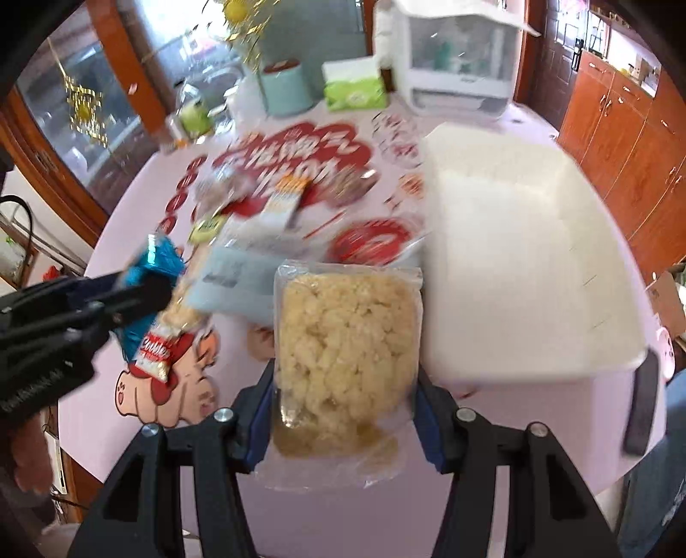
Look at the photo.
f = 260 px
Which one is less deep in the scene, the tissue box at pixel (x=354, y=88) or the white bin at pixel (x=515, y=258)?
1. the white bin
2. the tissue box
1
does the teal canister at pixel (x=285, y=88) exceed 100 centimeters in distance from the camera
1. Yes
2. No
2
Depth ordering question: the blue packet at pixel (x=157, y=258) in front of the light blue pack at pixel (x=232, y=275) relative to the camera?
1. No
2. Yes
2
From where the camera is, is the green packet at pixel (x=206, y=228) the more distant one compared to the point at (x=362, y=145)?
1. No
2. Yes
1
